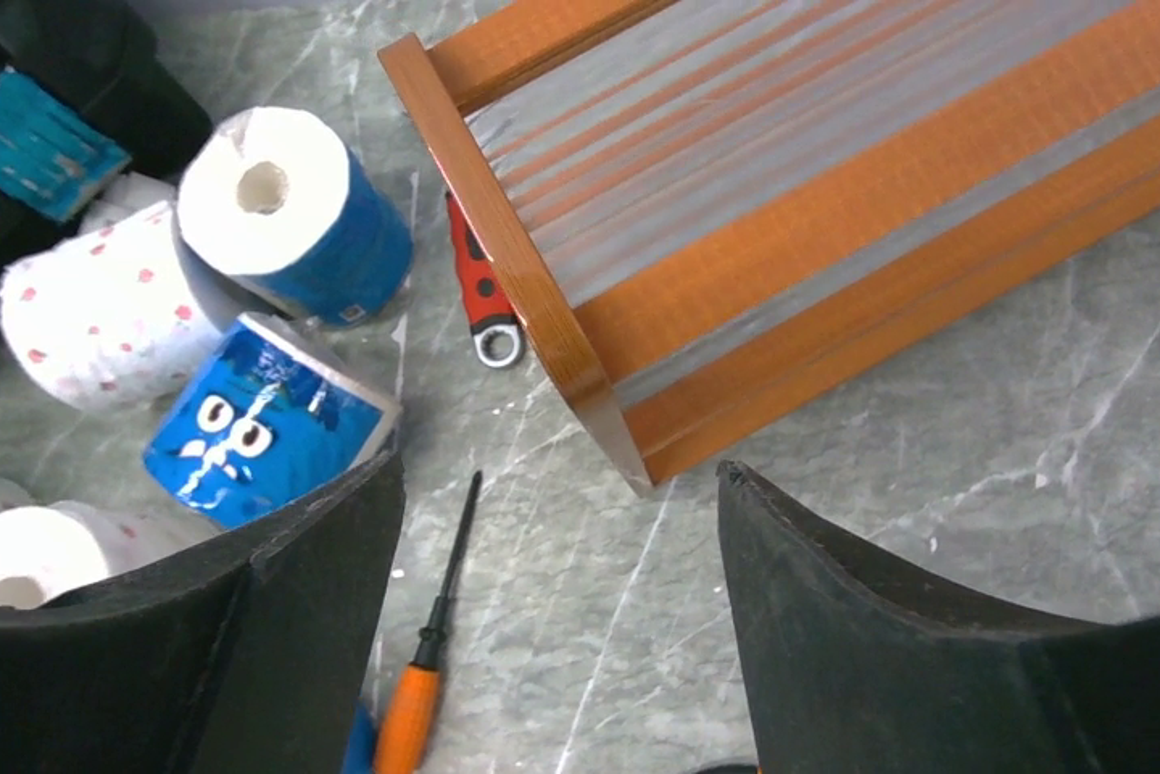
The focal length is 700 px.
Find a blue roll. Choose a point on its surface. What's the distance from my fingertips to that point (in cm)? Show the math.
Where the fingertips would meet: at (554, 472), depth ≈ 14.9 cm
Blue roll: at (290, 224), depth ≈ 40.3 cm
Ahead = object depth - fingertip depth = 40.3 - 14.9 = 25.4 cm
Right of the fingertips ≈ -16.2 cm
Down from the fingertips ≈ -11.1 cm
Straight-line distance = √(ahead² + right² + down²) = √(25.4² + (-16.2)² + (-11.1)²) = 32.1 cm
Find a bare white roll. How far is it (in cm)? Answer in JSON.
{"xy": [120, 310], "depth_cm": 40.7}
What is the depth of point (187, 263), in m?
0.41
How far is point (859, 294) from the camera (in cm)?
29.7
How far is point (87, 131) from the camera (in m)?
0.44
